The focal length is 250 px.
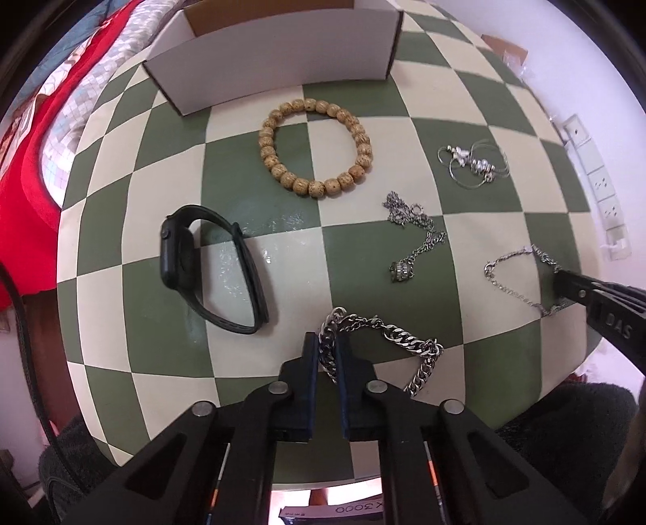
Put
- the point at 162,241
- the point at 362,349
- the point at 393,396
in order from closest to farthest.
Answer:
the point at 393,396, the point at 162,241, the point at 362,349

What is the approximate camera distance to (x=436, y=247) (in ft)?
0.432

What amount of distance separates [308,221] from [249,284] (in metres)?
0.047

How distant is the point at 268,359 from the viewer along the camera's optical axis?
0.414ft

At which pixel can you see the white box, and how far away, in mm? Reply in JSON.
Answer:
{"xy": [275, 77], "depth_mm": 136}

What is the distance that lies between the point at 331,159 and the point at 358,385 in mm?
124

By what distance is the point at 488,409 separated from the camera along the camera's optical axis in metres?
0.118

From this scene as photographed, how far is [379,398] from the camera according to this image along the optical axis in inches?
2.90

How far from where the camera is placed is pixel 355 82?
148 mm

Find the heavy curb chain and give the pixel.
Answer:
(388,347)

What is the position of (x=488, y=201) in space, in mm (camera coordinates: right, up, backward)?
(109, 48, -135)

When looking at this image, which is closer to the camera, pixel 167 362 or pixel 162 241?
pixel 162 241

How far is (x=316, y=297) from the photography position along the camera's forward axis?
130 millimetres

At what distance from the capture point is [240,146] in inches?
5.59

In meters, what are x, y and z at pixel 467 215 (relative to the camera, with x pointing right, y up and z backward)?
(0.089, 0.036, -0.134)

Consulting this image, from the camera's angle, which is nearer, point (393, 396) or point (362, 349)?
point (393, 396)

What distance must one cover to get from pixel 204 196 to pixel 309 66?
0.390ft

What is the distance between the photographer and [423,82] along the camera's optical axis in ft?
0.487

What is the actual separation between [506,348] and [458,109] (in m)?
0.182

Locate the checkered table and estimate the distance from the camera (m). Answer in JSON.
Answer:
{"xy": [170, 388], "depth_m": 0.124}
